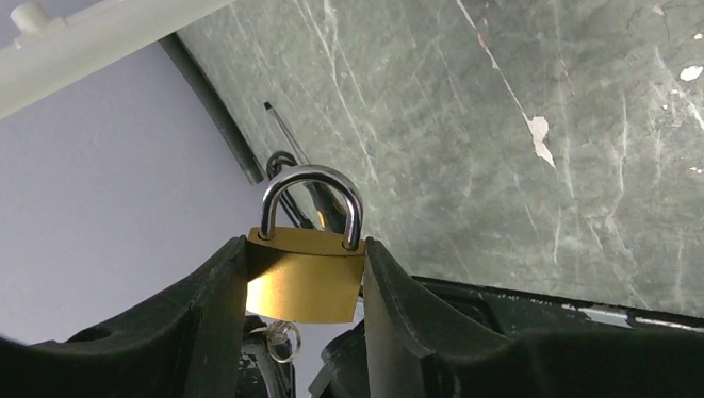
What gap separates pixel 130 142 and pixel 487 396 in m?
0.706

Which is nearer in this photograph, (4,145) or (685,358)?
(685,358)

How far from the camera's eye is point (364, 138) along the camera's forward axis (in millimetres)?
415

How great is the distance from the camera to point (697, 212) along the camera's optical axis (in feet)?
0.730

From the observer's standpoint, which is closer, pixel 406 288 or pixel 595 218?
pixel 406 288

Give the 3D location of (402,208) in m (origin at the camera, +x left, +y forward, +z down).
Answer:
(-0.046, 0.439, 0.008)

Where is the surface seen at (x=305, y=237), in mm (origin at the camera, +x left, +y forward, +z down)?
(15, 150, 13)

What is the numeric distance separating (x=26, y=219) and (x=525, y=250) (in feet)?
2.028

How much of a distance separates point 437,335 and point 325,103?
379 mm

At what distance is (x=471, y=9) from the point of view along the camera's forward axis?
249 millimetres

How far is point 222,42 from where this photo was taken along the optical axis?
53.2 cm

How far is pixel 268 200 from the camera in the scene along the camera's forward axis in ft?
0.457

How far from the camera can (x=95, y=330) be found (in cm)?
7.3

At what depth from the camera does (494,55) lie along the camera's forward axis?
25.6 cm

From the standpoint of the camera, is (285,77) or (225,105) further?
(225,105)

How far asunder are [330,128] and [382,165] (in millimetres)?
72

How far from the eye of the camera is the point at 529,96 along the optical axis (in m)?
0.254
